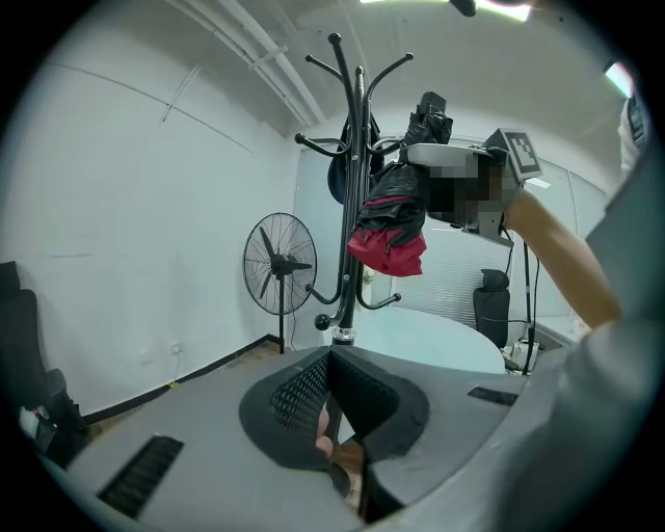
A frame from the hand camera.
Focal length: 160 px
1. What's the camera's distance to the spot at pixel (241,326)?
1.46 metres
2. What's nearer the camera in this picture, the backpack at (391,224) or the coat rack at (353,176)?
the backpack
3. Need the closer of the spot at pixel (323,361) and the spot at pixel (442,265) to the camera.
the spot at pixel (323,361)
4. Give the depth of the spot at pixel (290,284) relative to the camera.
1.29 metres
5. what depth is the spot at pixel (233,139) at
1.09 metres
6. Checking: how far is the spot at pixel (246,221) from my camera right now?
1.43 metres
7. If I'm looking through this camera, how far away is the spot at pixel (373,301)?
1.44 metres
